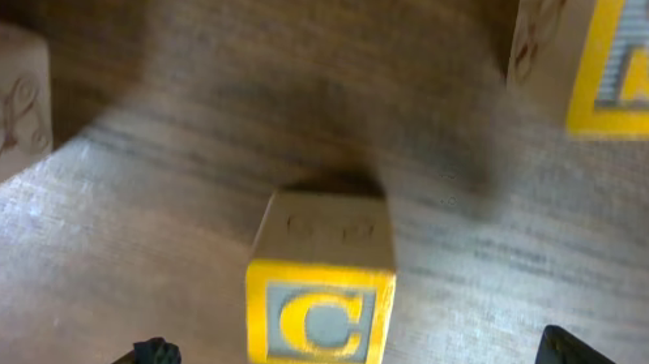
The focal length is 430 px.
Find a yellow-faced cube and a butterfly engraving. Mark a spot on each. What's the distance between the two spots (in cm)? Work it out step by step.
Yellow-faced cube: at (321, 269), depth ≈ 8.0 cm
Butterfly engraving: at (5, 112), depth ≈ 8.5 cm
Difference across the image ≈ 7.1 cm
Depth difference = 8.5 - 8.0 = 0.5 cm
Straight-line distance = sqrt(difference across the image^2 + depth difference^2) = sqrt(7.1^2 + 0.5^2) = 7.1 cm
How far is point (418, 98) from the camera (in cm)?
9.4
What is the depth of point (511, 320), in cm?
12.5
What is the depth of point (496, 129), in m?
0.097
